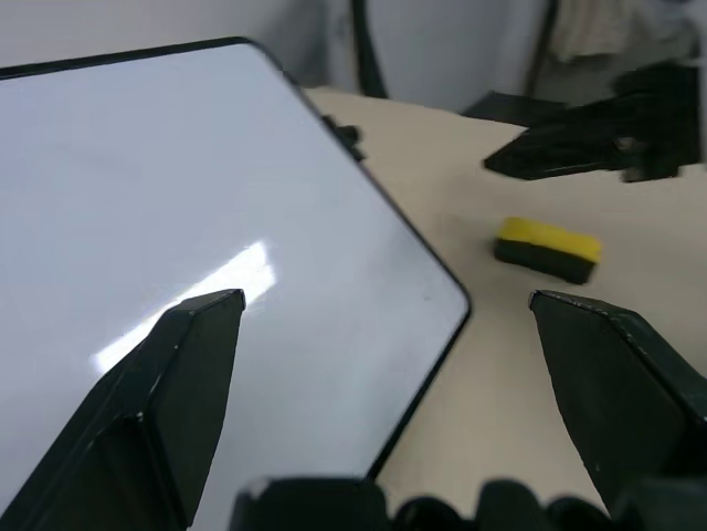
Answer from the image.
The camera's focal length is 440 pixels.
Report the point-to-point distance between the spot at (143,385) and the small block at (549,247). (Unit: meters) Leave out the unit. Answer: 0.301
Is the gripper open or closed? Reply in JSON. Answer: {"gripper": "open"}
Depth ordering question: the spot at (533,238) in front of the spot at (631,172) relative to the camera? Write 1 for yes and 0 for no. Answer: 0
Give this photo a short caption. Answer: Whiteboard and eraser on a table
Check whether the distance from the camera to the small block at (549,247) exceeds 0.2 m. Write 1 for yes and 0 for no. Answer: 1
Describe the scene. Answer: A glossy white board with a black border lies on a pale tabletop, reflecting a bright streak of light. To its right is a small yellow and black block that looks like an eraser. Dark gripper fingers frame the view from below, and another black gripper-like device is at the upper right.
